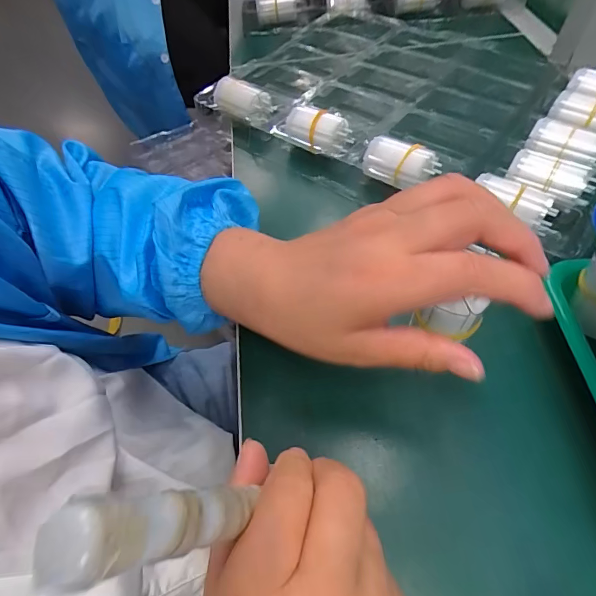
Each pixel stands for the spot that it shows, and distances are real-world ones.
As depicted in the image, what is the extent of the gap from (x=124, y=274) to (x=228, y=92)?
0.889 feet

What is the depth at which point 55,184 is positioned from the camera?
281 millimetres

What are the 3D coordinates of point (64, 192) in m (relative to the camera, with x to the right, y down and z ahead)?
(-0.166, -0.075, 0.281)

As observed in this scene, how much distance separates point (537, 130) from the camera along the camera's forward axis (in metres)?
0.358

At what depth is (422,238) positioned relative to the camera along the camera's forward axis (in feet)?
0.592

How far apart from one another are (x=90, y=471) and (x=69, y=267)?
5.21 inches

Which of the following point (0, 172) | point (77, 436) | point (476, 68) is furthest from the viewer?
point (476, 68)

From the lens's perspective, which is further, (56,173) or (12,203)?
(56,173)

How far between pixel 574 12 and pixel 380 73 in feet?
0.698

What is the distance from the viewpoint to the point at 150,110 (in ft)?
4.297

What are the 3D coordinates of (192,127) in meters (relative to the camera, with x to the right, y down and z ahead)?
(-0.265, -0.428, 0.988)

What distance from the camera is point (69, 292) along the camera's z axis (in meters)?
0.277

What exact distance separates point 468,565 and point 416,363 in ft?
0.433

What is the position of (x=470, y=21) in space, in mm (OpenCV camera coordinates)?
(257, -410, 585)

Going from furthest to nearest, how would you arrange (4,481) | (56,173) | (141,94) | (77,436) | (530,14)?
(141,94) → (530,14) → (56,173) → (77,436) → (4,481)

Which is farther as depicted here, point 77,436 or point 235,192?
point 235,192

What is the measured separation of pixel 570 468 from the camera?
22.4cm

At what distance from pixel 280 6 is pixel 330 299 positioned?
1.900 ft

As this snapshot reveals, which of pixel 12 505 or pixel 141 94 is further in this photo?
pixel 141 94

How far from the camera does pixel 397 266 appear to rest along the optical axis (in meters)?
0.174

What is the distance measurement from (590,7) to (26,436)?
62.1 cm

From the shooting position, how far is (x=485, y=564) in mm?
223

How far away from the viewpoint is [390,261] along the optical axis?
0.176m
